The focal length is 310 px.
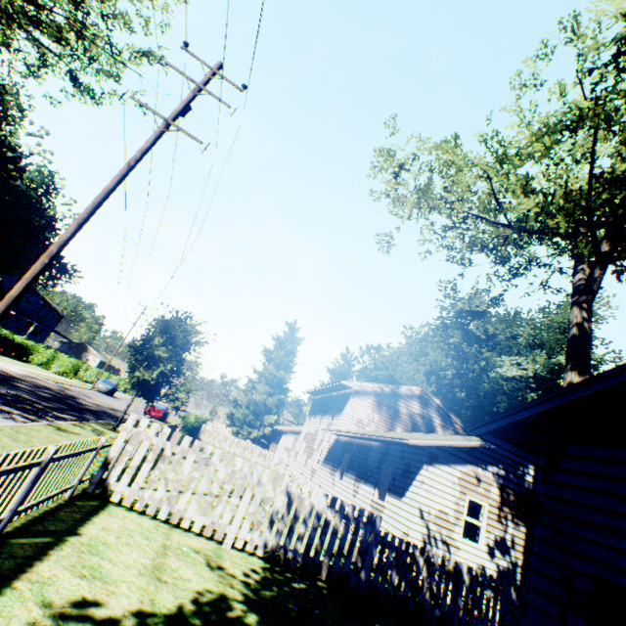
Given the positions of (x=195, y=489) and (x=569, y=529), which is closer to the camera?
(x=569, y=529)

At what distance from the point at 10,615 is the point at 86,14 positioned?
23228mm

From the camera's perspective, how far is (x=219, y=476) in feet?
26.6

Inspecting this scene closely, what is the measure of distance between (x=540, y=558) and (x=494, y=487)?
357 inches

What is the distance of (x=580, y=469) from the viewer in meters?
5.17

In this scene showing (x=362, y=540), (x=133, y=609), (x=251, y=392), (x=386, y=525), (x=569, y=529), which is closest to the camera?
(x=133, y=609)

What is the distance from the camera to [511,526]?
12.5m

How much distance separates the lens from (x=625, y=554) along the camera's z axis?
4.23 meters

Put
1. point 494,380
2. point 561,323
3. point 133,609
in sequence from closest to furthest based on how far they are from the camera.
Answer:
point 133,609 → point 494,380 → point 561,323

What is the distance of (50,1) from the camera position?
1516cm

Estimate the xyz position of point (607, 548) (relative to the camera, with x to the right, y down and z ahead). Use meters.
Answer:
(4.16, 3.32, 4.42)

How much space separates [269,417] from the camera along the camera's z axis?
156 ft

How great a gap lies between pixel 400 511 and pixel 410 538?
1069 millimetres

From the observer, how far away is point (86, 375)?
149 feet

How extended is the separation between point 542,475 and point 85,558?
7845 mm

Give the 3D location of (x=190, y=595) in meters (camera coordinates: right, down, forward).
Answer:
(-2.03, 4.66, 5.16)

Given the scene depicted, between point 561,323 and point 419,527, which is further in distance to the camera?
point 561,323

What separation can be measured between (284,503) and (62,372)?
3646cm

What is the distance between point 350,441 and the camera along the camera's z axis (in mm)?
19344

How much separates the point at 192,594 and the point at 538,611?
5.50 meters

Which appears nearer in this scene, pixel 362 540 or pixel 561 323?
pixel 362 540

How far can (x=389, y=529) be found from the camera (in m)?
12.4

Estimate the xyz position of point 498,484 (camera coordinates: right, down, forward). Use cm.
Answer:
(762, 706, 1288)
